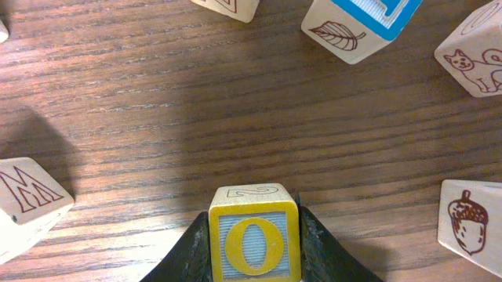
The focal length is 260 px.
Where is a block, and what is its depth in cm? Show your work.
Location: (253, 210)
Opposite edges: (209, 235), (299, 232)
Span in the image = √((299 - 209)² + (235 - 232)²) = 90 px
Actual span ≈ 2.9 cm
Distance from the camera = focal length · actual span / span in the image = 260 · 2.9 / 90 = 8.4 cm
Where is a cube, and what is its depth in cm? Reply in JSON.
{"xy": [354, 27], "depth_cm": 8.7}
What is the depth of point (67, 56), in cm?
11.0
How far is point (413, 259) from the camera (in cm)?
11.7
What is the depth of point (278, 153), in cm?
11.4
